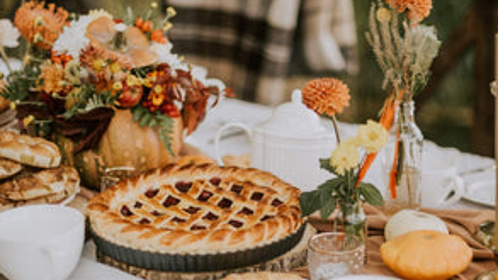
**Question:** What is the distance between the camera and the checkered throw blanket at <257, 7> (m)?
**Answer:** 3.191 metres

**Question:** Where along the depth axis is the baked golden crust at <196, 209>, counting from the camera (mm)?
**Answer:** 1570 millimetres

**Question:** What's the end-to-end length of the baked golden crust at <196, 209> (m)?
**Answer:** 0.250 metres

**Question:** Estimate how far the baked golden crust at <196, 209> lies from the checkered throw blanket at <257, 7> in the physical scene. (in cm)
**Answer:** 168.4 centimetres

